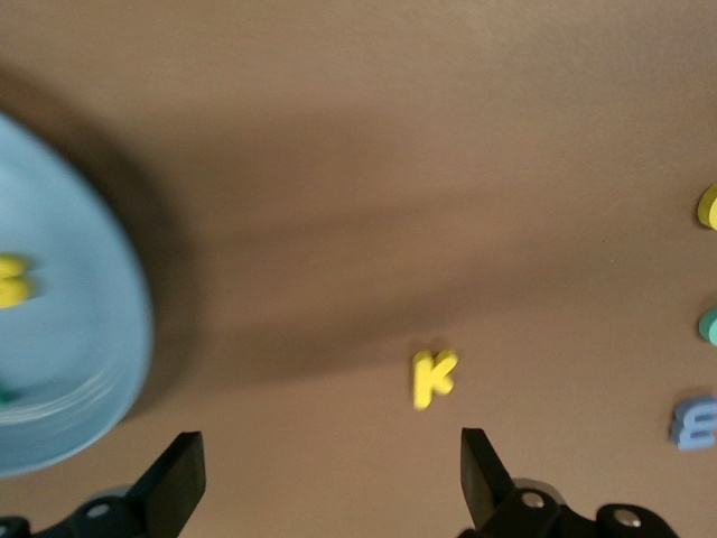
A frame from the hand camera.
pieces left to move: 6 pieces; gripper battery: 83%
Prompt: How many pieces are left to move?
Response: 6 pieces

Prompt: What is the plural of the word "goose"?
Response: Geese

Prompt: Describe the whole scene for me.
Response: A brown surface is seen from above, with part of a light blue round dish at the left edge and a yellow letter K near the middle. More colourful pieces sit along the right edge, some of them cut off by the frame. Two black gripper fingers reach in from the bottom.

Prompt: How far into the scene is the blue plate near (67, 336), counting from the camera?
Response: 212 mm.

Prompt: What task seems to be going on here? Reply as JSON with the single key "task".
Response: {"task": "picking up colourful letters and putting them in a blue dish"}

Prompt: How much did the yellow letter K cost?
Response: The photo can't show its price.

